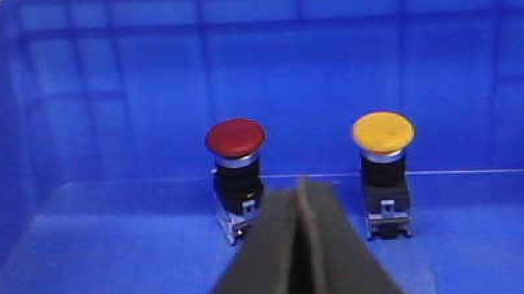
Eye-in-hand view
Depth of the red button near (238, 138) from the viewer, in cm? 40.4 cm
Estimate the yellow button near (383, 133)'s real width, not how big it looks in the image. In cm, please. 3.7 cm
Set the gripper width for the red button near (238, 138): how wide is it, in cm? 3.8 cm
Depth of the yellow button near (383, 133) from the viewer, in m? 0.394 m
